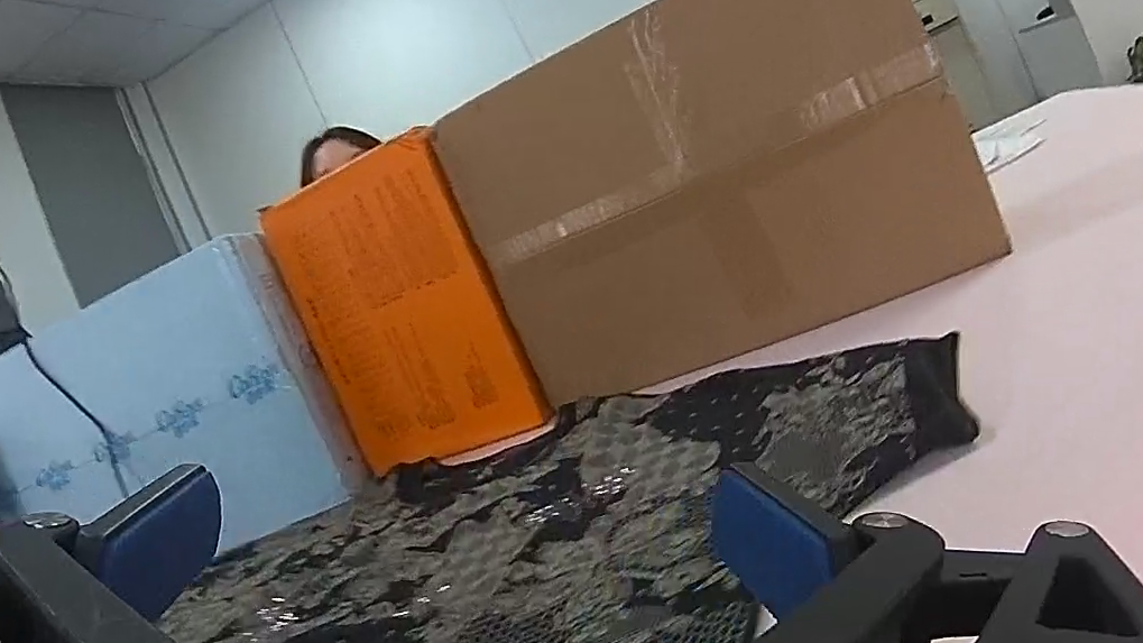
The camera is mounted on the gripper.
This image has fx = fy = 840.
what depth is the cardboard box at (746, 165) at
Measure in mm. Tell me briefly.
Estimated at 611 mm.

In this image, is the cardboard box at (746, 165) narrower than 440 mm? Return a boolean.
True

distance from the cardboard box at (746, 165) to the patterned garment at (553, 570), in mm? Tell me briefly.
roughly 350 mm

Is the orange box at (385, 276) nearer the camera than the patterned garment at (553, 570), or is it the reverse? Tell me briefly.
Closer: the patterned garment

